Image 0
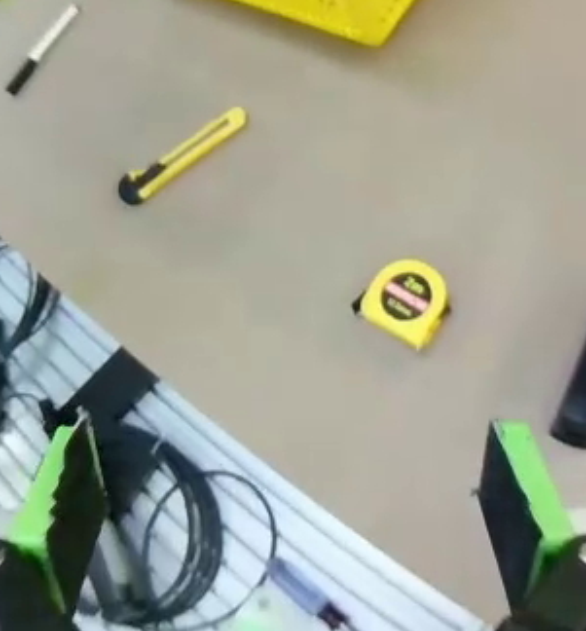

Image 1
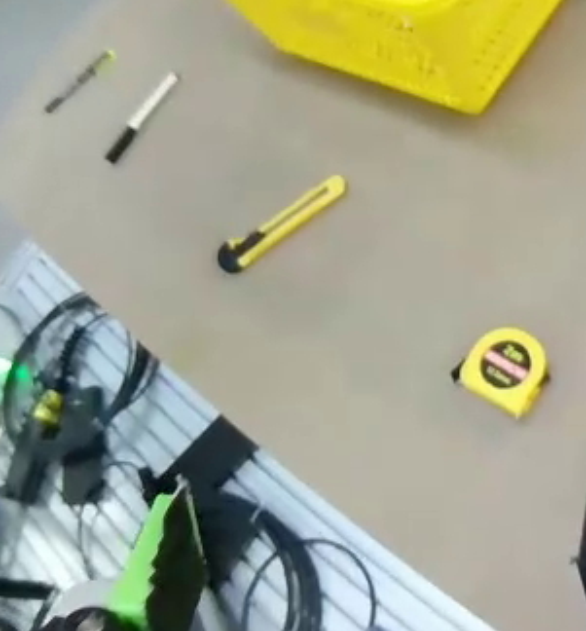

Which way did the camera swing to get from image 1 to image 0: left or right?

right

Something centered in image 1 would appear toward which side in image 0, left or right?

left

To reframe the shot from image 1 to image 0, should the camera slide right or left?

right

